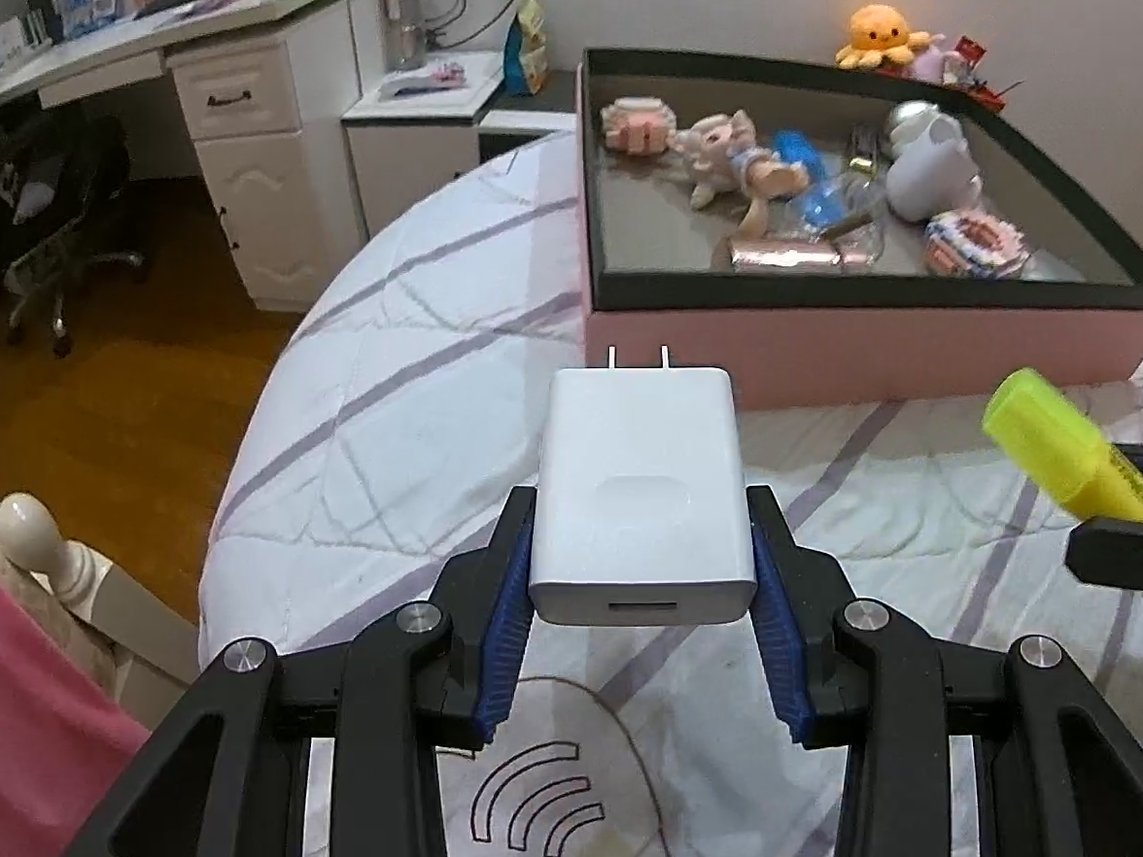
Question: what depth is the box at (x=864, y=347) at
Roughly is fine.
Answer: 19 cm

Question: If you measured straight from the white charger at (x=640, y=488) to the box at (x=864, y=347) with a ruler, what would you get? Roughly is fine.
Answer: 12 cm

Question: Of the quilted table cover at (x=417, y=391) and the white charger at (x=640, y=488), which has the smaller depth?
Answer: The white charger

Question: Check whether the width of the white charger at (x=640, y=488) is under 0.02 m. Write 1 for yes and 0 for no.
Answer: 0

